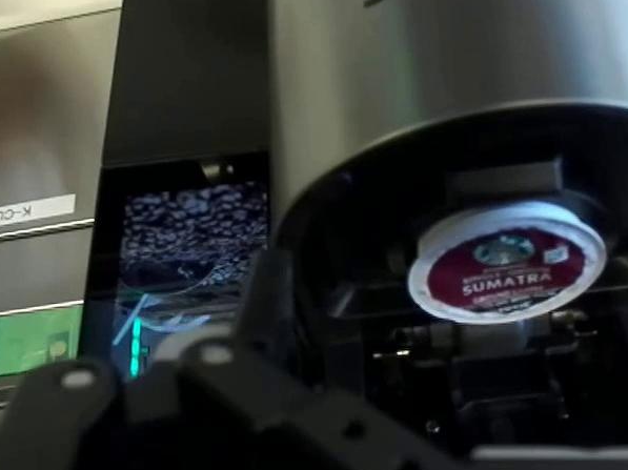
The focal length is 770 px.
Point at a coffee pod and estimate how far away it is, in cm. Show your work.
Position in the image: (511, 259)
Edges: (408, 279), (604, 248)
Size in pixels = √((604 - 408)² + (279 - 248)²) = 198 px
Physical size ≈ 5.0 cm
Depth = focal length · physical size / size in pixels = 770 · 5.0 / 198 = 19.4 cm
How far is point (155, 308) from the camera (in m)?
0.276
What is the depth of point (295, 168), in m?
0.183
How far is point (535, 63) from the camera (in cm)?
16.3
